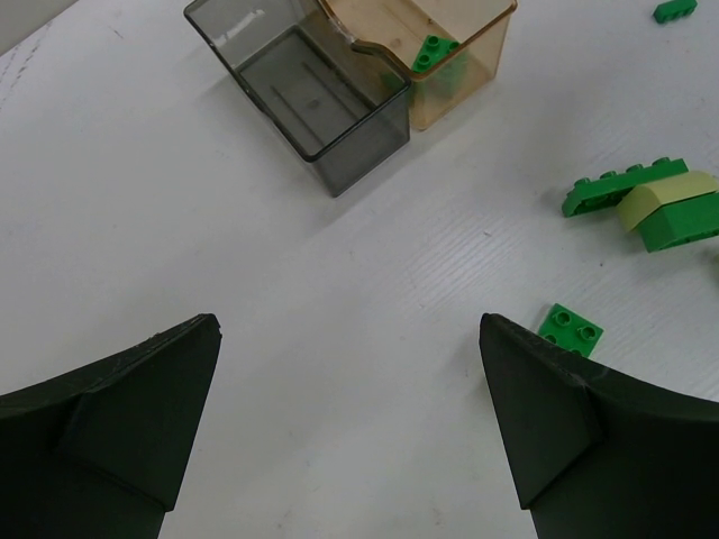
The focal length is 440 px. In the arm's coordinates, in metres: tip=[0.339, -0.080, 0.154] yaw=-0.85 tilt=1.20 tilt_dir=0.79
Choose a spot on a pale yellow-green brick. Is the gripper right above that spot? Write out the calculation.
Pale yellow-green brick: pixel (647, 197)
Where the gripper would land: (393, 365)
Error right in the picture ≈ 0.150 m
Error up in the picture ≈ 0.086 m
Picture right, in the arm's axes = (cos(yaw), sin(yaw)) = (cos(-0.85), sin(-0.85)) = (0.660, -0.751)
Picture up, in the arm's axes = (-sin(yaw), cos(yaw)) = (0.751, 0.660)
Move = error right × picture right + error up × picture up = 0.150 × (0.660, -0.751) + 0.086 × (0.751, 0.660) = (0.164, -0.056) m
New position = tip + move = (0.339, -0.080) + (0.164, -0.056) = (0.503, -0.136) m
Length of the move = √(0.164² + (-0.056)²) = 0.173 m
Lined up (within 0.02 m)? 0.173 ≥ 0.02, so no
